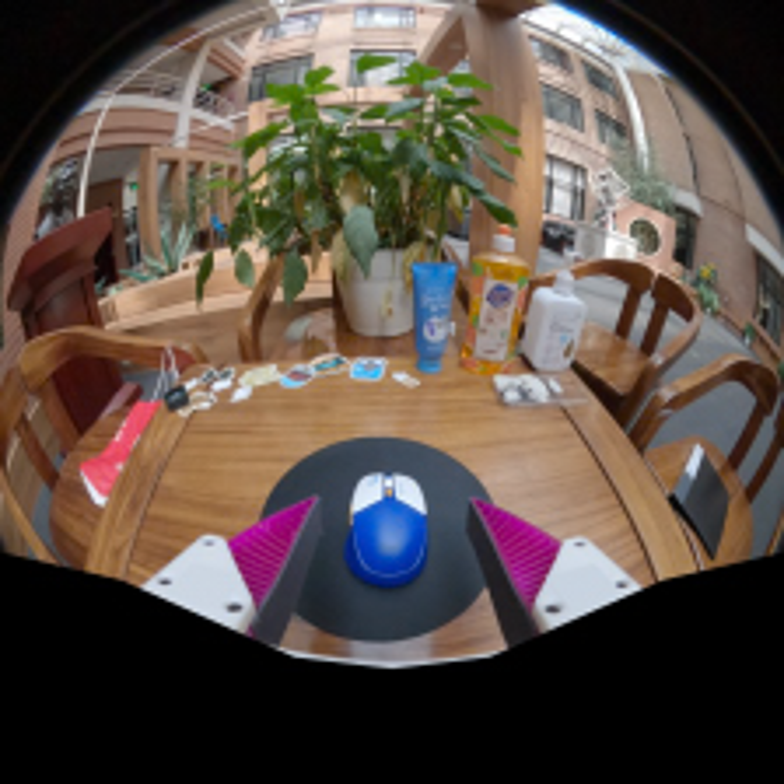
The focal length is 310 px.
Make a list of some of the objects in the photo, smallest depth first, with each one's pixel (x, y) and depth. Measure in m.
1. black round mouse pad: [330, 600]; 0.187 m
2. blue computer mouse: [386, 547]; 0.195 m
3. orange liquid bottle: [498, 278]; 0.364 m
4. blue tube: [432, 281]; 0.378 m
5. clear plastic packet: [512, 390]; 0.396 m
6. white pump bottle: [554, 323]; 0.405 m
7. sticker: [267, 372]; 0.448 m
8. sticker: [302, 372]; 0.449 m
9. sticker: [365, 369]; 0.457 m
10. sticker: [330, 362]; 0.474 m
11. wooden chair: [621, 376]; 0.759 m
12. wooden chair: [320, 288]; 1.466 m

